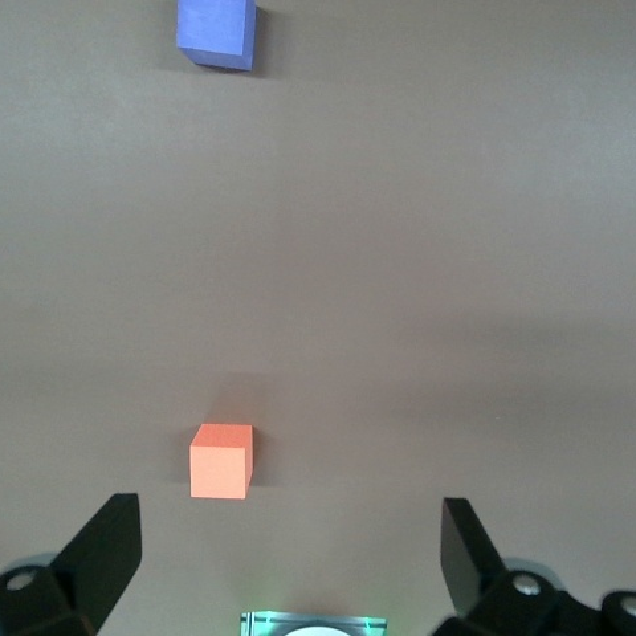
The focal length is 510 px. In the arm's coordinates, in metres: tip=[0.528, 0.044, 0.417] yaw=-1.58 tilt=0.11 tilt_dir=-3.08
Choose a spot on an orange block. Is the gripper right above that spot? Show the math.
Orange block: at (220, 461)
Where the gripper would land: (312, 290)
Error right in the picture ≈ -0.105 m
Error up in the picture ≈ -0.181 m
Picture right, in the arm's axes = (cos(yaw), sin(yaw)) = (cos(-1.58), sin(-1.58)) = (-0.009, -1.000)
Picture up, in the arm's axes = (-sin(yaw), cos(yaw)) = (1.000, -0.009)
Move = error right × picture right + error up × picture up = -0.105 × (-0.009, -1.000) + (-0.181) × (1.000, -0.009) = (-0.180, 0.107) m
Goal = tip + move = (0.528, 0.044) + (-0.180, 0.107) = (0.348, 0.151) m
Length of the move = √((-0.180)² + 0.107²) = 0.209 m
Lined up (within 0.02 m)? 0.209 ≥ 0.02, so no
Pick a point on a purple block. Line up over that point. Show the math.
Purple block: at (215, 31)
Where the gripper would land: (312, 290)
Error right in the picture ≈ -0.082 m
Error up in the picture ≈ 0.249 m
Picture right, in the arm's axes = (cos(yaw), sin(yaw)) = (cos(-1.58), sin(-1.58)) = (-0.009, -1.000)
Picture up, in the arm's axes = (-sin(yaw), cos(yaw)) = (1.000, -0.009)
Move = error right × picture right + error up × picture up = -0.082 × (-0.009, -1.000) + 0.249 × (1.000, -0.009) = (0.250, 0.080) m
Goal = tip + move = (0.528, 0.044) + (0.250, 0.080) = (0.778, 0.124) m
Length of the move = √(0.250² + 0.080²) = 0.262 m
Lined up before the move (within 0.02 m)? 0.262 ≥ 0.02, so no
